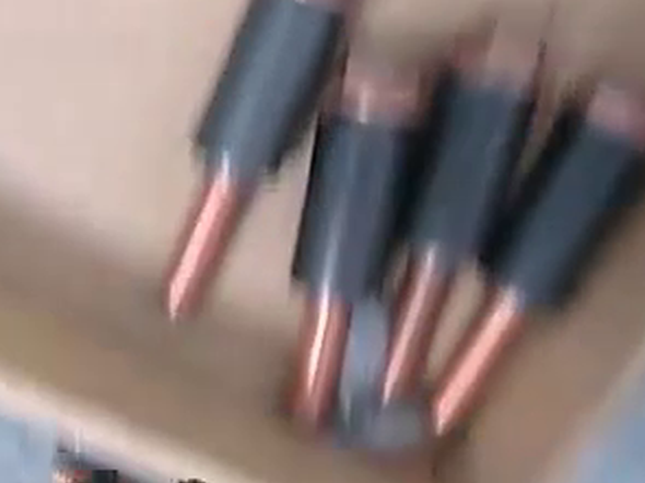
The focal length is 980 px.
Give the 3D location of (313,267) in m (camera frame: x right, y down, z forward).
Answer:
(-0.002, 0.005, 0.188)

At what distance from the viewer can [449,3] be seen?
19.9 cm

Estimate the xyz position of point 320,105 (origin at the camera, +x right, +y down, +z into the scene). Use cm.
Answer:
(-0.1, -2.6, 19.3)

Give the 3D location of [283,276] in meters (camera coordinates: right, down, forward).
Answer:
(-0.008, 0.007, 0.202)

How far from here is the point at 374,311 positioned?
7.70 inches

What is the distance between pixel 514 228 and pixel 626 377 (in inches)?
1.42

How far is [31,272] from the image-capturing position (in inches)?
7.84

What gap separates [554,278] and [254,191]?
0.059 metres

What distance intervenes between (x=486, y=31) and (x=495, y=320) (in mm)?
55

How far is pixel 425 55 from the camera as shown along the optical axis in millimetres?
199

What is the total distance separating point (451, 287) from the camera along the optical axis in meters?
0.196

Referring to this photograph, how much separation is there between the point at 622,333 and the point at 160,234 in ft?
0.293

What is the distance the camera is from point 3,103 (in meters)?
0.195

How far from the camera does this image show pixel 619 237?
19.3cm

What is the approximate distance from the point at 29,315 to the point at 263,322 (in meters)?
0.048

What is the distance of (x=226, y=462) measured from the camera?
175mm

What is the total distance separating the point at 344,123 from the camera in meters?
0.187
